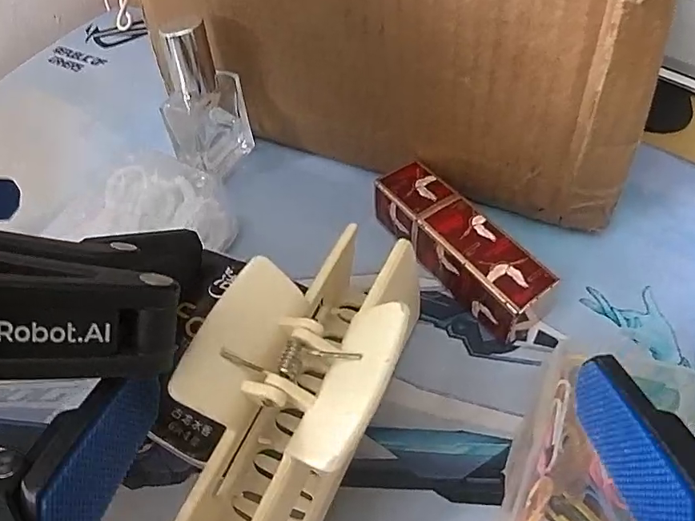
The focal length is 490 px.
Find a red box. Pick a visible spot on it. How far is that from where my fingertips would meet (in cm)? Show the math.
Where the fingertips would meet: at (371, 351), depth ≈ 12.9 cm
Red box: at (482, 266), depth ≈ 15.4 cm
Ahead = object depth - fingertip depth = 15.4 - 12.9 = 2.5 cm
Right of the fingertips ≈ 3.6 cm
Down from the fingertips ≈ -2.0 cm
Total distance = √(ahead² + right² + down²) = √(2.5² + 3.6² + (-2.0)²) = 4.8 cm
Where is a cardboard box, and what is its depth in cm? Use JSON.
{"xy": [389, 18], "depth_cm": 15.1}
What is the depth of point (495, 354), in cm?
15.6
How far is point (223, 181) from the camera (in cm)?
21.7
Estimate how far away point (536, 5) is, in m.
0.124
